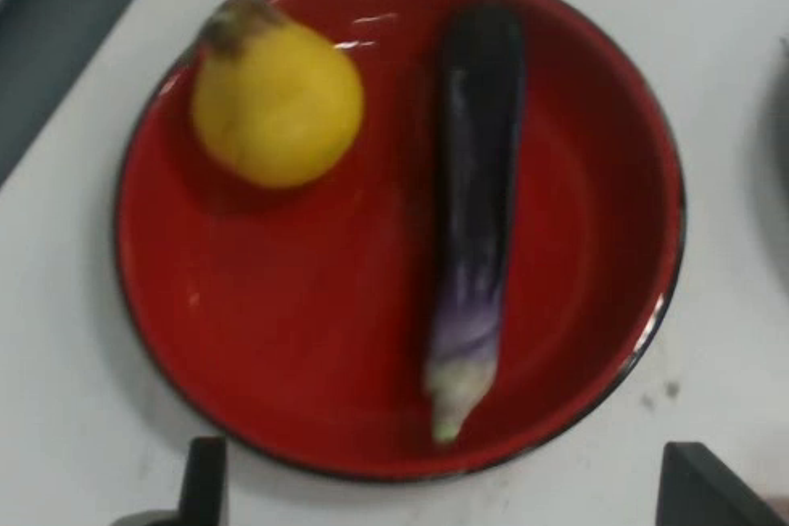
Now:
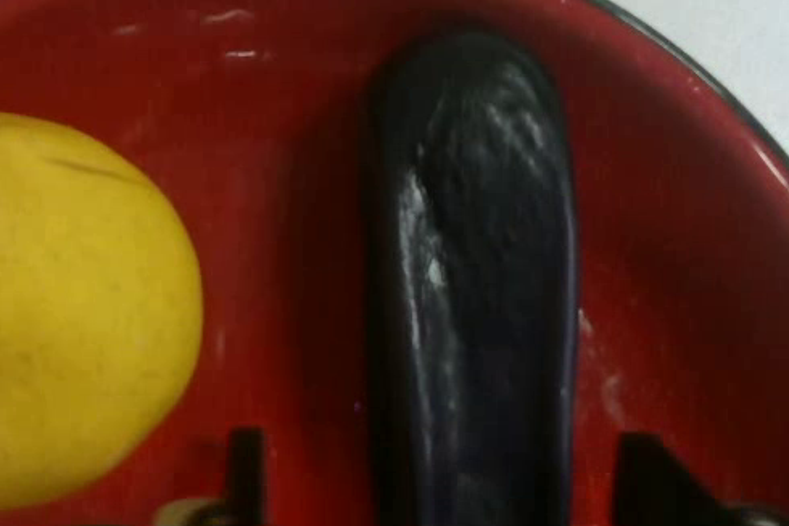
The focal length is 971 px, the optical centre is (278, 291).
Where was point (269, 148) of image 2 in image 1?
[396, 33]
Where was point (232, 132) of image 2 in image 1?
[379, 25]
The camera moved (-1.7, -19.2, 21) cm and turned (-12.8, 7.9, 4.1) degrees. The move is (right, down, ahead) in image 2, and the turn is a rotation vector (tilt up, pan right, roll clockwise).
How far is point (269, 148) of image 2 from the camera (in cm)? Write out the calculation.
Same point in image 1: (396, 33)
Lens distortion: small
With the camera's turn undone = (396, 33) rotated by (12.8, -7.9, -4.1) degrees = (237, -220)
Parallax in y = -220 − 148 = -368 px
Pixels from centre = -220 − 291 = -511 px
Depth = (focal length × move down − pixels from centre × move ahead) / parallax = (971 × (-19.2) − (-511) × 21) / (-368) = (-18643.2 − (-10731)) / (-368) = -7912.2 / (-368) = 21.5 cm
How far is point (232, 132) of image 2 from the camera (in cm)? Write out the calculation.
Same point in image 1: (379, 25)
Lens distortion: small
With the camera's turn undone = (379, 25) rotated by (12.8, -7.9, -4.1) degrees = (218, -229)
Parallax in y = -229 − 132 = -361 px
Pixels from centre = -229 − 291 = -520 px
Depth = (focal length × move down − pixels from centre × move ahead) / parallax = (971 × (-19.2) − (-520) × 21) / (-361) = (-18643.2 − (-10920)) / (-361) = -7723.2 / (-361) = 21.4 cm
